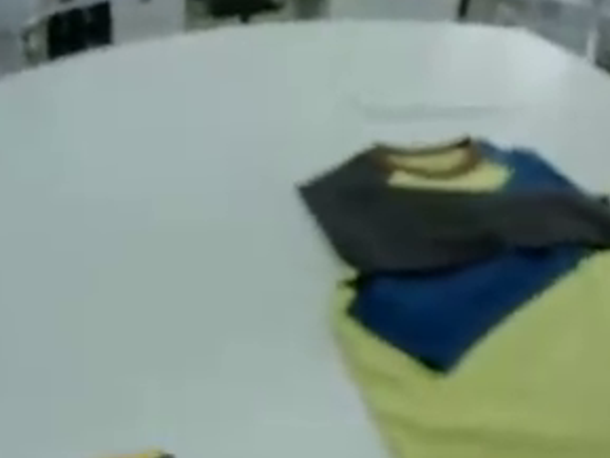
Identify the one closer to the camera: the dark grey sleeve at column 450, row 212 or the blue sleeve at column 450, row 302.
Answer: The blue sleeve.
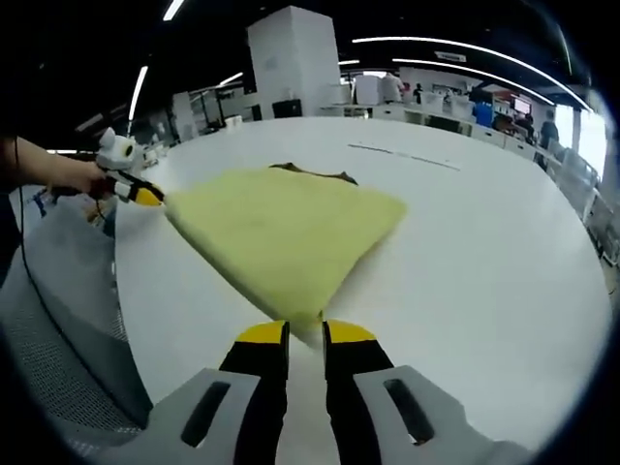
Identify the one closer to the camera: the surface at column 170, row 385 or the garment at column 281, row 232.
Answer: The surface at column 170, row 385.
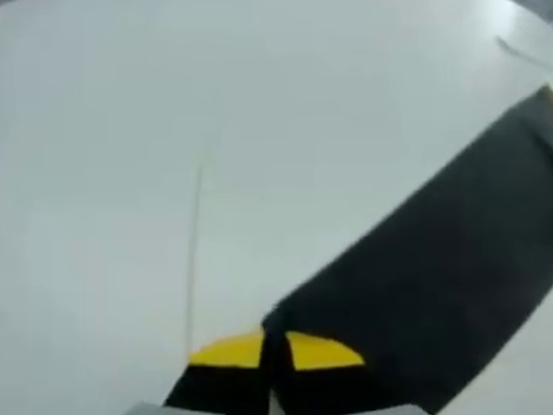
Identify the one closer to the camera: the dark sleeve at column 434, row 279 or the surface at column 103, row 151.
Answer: The dark sleeve at column 434, row 279.
